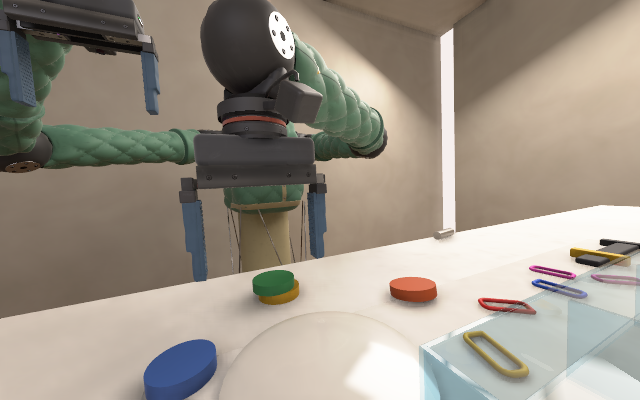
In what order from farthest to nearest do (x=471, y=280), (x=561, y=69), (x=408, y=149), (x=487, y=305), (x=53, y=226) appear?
(x=408, y=149)
(x=561, y=69)
(x=53, y=226)
(x=471, y=280)
(x=487, y=305)

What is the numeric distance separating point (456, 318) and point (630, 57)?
2224 mm

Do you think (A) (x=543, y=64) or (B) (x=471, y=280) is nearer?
(B) (x=471, y=280)

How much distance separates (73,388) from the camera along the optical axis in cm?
13.9

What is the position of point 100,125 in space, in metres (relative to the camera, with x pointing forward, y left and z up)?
(1.344, 1.299, 0.441)

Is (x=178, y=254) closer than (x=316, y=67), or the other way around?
(x=316, y=67)

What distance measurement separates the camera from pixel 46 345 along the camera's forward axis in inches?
7.11

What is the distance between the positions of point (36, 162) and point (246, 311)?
2.175 ft

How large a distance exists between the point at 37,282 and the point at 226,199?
1.190 m

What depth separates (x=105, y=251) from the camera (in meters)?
1.375

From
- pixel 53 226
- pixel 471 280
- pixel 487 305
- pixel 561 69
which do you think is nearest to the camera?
pixel 487 305

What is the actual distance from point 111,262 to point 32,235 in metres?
0.384

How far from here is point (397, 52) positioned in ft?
7.237

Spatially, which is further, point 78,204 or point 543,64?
point 543,64

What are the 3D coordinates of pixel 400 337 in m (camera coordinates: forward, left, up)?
(0.155, -0.055, -0.094)

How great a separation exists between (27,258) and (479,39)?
11.790ft

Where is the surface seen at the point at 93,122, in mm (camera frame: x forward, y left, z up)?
(1330, 1328, 454)

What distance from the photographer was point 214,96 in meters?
1.580

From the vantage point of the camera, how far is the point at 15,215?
121.8cm

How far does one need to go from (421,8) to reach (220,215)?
245.6 cm

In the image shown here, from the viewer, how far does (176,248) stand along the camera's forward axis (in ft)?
4.998

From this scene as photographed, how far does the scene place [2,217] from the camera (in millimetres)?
1199

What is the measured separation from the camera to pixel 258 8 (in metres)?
0.188
